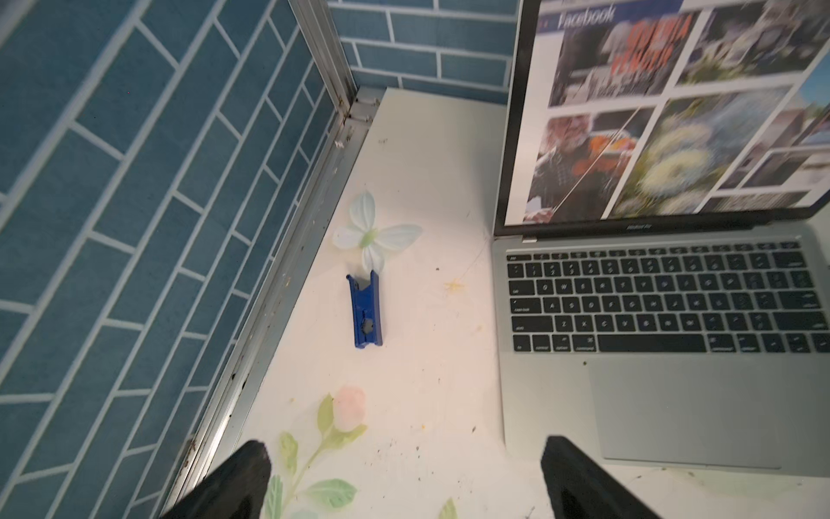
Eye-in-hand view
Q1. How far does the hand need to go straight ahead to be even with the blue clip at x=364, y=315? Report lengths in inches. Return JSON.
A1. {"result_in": 8.5}

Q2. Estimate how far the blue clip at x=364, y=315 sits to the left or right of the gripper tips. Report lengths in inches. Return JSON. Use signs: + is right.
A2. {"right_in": -1.9}

